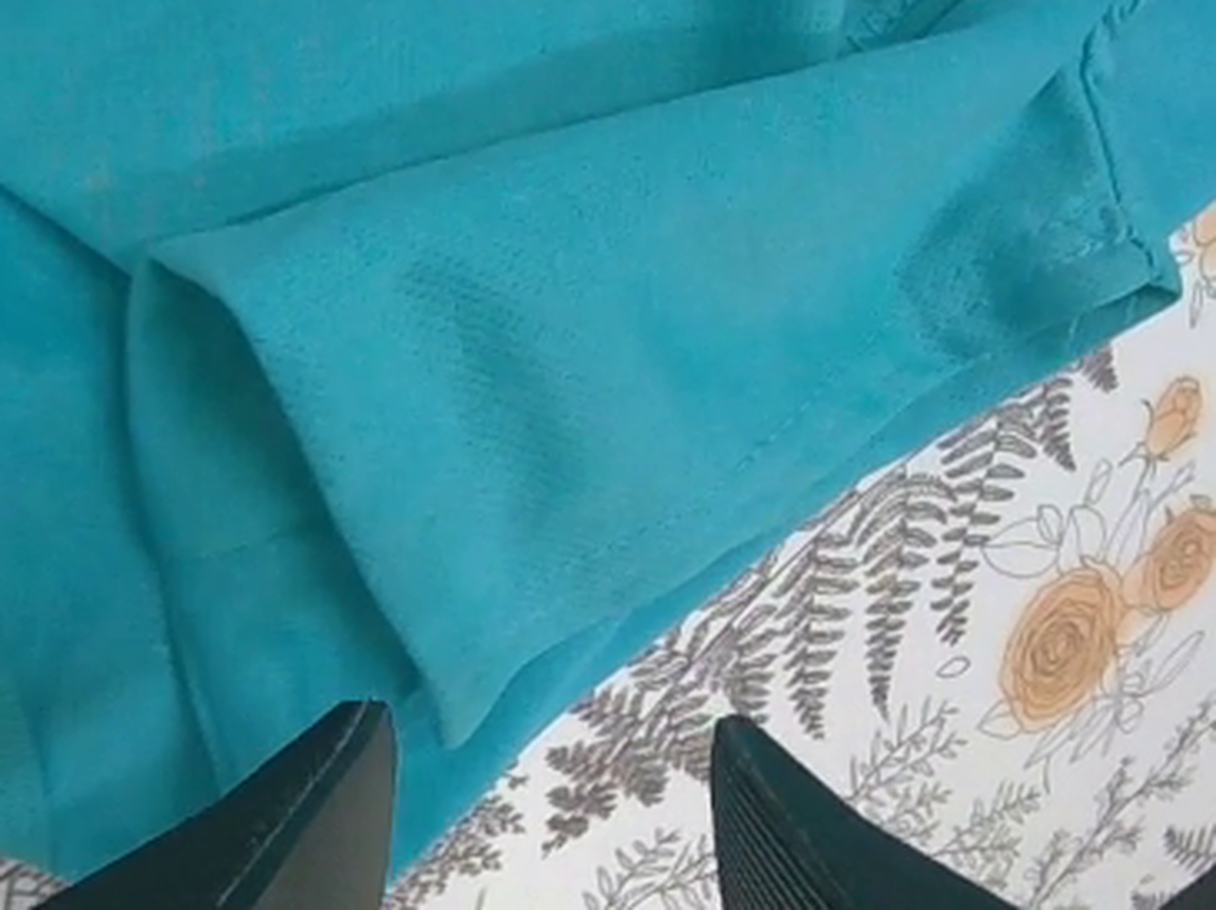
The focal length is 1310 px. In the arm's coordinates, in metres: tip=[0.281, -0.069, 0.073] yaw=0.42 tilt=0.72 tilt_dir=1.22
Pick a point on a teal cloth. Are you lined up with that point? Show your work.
Teal cloth: pixel (264, 250)
Where the gripper would land, going straight down: (419, 636)
Error right in the picture ≈ -0.017 m
Error up in the picture ≈ 0.052 m
Picture right, in the arm's axes = (cos(yaw), sin(yaw)) = (cos(0.42), sin(0.42)) = (0.913, 0.408)
Picture up, in the arm's axes = (-sin(yaw), cos(yaw)) = (-0.408, 0.913)
Move = error right * picture right + error up * picture up = -0.017 * (0.913, 0.408) + 0.052 * (-0.408, 0.913) = (-0.037, 0.041) m
Goal = tip + move = (0.281, -0.069) + (-0.037, 0.041) = (0.244, -0.028) m
Distance to move = sqrt((-0.037)^2 + 0.041^2) = 0.055 m
Lined up (within 0.02 m)? 0.055 >= 0.02, so no
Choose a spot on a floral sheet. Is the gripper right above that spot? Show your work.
Floral sheet: pixel (1091, 632)
Where the gripper would land, going straight down: (419, 636)
Error right in the picture ≈ 0.184 m
Error up in the picture ≈ -0.053 m
Picture right, in the arm's axes = (cos(yaw), sin(yaw)) = (cos(0.42), sin(0.42)) = (0.913, 0.408)
Picture up, in the arm's axes = (-sin(yaw), cos(yaw)) = (-0.408, 0.913)
Move = error right * picture right + error up * picture up = 0.184 * (0.913, 0.408) + (-0.053) * (-0.408, 0.913) = (0.190, 0.027) m
Goal = tip + move = (0.281, -0.069) + (0.190, 0.027) = (0.471, -0.042) m
Distance to move = sqrt(0.190^2 + 0.027^2) = 0.192 m
Lined up (within 0.02 m)? 0.192 >= 0.02, so no
